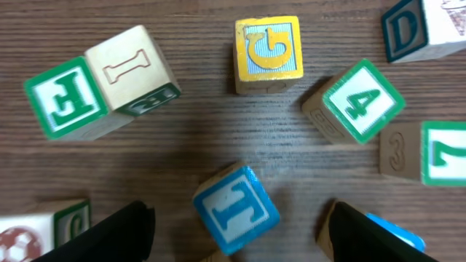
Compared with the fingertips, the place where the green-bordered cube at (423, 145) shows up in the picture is higher.
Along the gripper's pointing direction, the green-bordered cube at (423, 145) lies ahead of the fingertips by 2.3 cm.
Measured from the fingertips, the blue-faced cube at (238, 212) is 0.8 cm away.
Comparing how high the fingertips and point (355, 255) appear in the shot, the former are higher.
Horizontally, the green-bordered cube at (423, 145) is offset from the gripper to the right.
